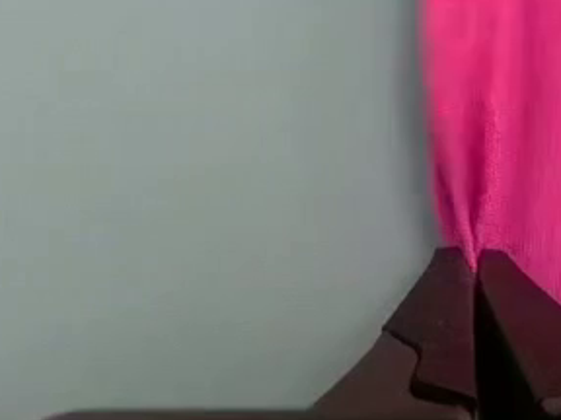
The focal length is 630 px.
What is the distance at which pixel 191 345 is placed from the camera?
121 mm

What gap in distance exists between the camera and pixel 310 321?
0.120m

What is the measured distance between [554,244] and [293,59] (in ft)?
0.231

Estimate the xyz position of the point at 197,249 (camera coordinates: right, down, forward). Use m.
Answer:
(-0.015, 0.008, 0.128)

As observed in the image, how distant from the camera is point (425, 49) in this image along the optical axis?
14.0cm

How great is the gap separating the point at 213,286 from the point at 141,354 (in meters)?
0.017

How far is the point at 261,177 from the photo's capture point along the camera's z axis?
13.3 centimetres

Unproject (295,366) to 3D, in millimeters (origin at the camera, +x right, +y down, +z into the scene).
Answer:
(3, 28, 117)

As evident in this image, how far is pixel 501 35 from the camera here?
0.138 meters

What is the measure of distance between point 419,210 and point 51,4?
9.9 cm

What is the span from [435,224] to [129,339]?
0.201 ft

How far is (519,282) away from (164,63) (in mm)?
95

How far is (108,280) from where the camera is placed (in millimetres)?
128

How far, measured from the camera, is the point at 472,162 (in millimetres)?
129

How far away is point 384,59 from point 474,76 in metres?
0.021

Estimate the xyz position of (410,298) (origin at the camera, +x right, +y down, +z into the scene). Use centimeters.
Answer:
(1.8, 1.2, 8.4)

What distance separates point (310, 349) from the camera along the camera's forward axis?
11.8cm

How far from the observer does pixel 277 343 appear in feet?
0.390
